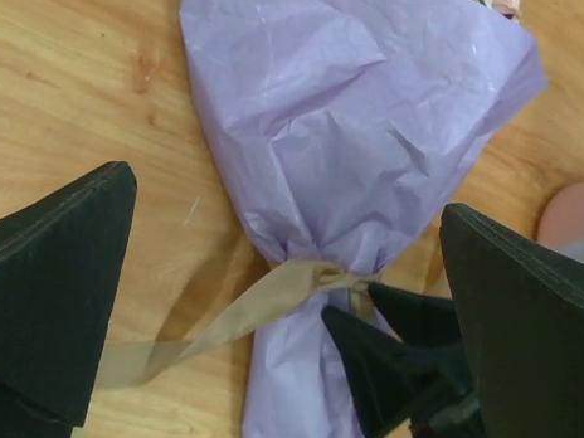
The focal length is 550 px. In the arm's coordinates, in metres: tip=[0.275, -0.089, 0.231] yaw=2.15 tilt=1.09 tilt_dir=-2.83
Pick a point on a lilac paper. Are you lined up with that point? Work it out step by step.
Lilac paper: at (363, 76)
Where the gripper would land if lowered straight down: (129, 216)
Error right in the picture: about 0.121 m
Error up in the picture: about 0.090 m
Picture right, in the arm's axes = (cos(yaw), sin(yaw)) = (cos(2.15), sin(2.15)) = (-0.547, 0.837)
Picture up, in the arm's axes = (-sin(yaw), cos(yaw)) = (-0.837, -0.547)
Move = error right * picture right + error up * picture up = 0.121 * (-0.547, 0.837) + 0.090 * (-0.837, -0.547) = (-0.142, 0.052) m
Goal = tip + move = (0.275, -0.089) + (-0.142, 0.052) = (0.133, -0.037) m
Distance to move = sqrt((-0.142)^2 + 0.052^2) = 0.151 m
Lined up (within 0.02 m)? 0.151 >= 0.02, so no
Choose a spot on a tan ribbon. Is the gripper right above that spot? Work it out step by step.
Tan ribbon: at (136, 361)
Where the gripper would land if lowered straight down: (129, 216)
Error right in the picture: about 0.009 m
Error up in the picture: about -0.090 m
Picture right, in the arm's axes = (cos(yaw), sin(yaw)) = (cos(2.15), sin(2.15)) = (-0.547, 0.837)
Picture up, in the arm's axes = (-sin(yaw), cos(yaw)) = (-0.837, -0.547)
Move = error right * picture right + error up * picture up = 0.009 * (-0.547, 0.837) + (-0.090) * (-0.837, -0.547) = (0.070, 0.057) m
Goal = tip + move = (0.275, -0.089) + (0.070, 0.057) = (0.345, -0.032) m
Distance to move = sqrt(0.070^2 + 0.057^2) = 0.090 m
Lined up (within 0.02 m)? 0.090 >= 0.02, so no
